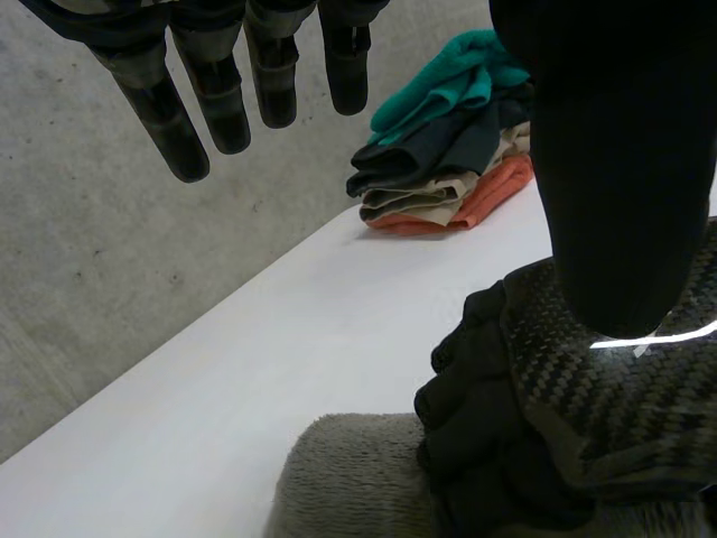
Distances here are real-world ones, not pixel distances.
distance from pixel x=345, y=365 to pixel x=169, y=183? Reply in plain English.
Pixel x=345, y=365 and pixel x=169, y=183 sit about 473 millimetres from each other.
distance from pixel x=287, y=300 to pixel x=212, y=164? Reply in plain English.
Pixel x=287, y=300 and pixel x=212, y=164 sit about 304 millimetres from each other.
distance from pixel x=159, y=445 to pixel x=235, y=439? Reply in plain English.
Pixel x=159, y=445 and pixel x=235, y=439 sit about 95 millimetres from each other.
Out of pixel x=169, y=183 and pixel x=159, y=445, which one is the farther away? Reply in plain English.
Between pixel x=169, y=183 and pixel x=159, y=445, the greater distance from the camera belongs to pixel x=169, y=183.
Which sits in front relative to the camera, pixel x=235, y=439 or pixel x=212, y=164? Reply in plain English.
From the camera's viewpoint, the closer of pixel x=235, y=439 and pixel x=212, y=164 is pixel x=235, y=439.
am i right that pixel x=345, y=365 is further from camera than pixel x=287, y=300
No
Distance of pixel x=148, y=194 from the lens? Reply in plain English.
Looking through the camera, pixel x=148, y=194 is about 677 millimetres away.
